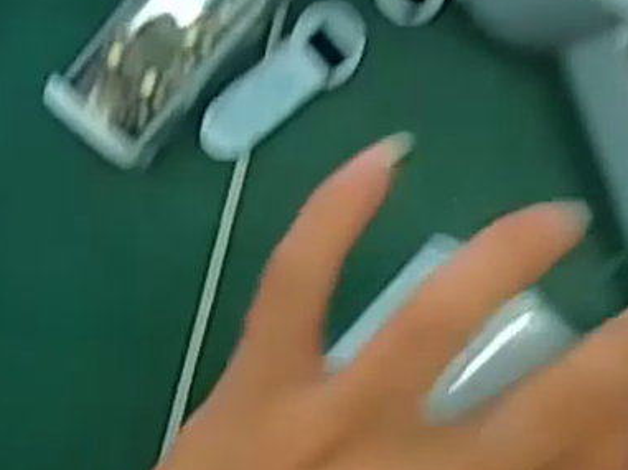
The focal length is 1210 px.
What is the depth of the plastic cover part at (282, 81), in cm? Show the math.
Edge pixels: (211, 159), (358, 12)
Real span ≈ 5.7 cm
Span in the image = √((358 − 211)² + (159 − 12)²) = 208 px
Depth = focal length × real span / span in the image = 1210 × 5.7 / 208 = 33.2 cm
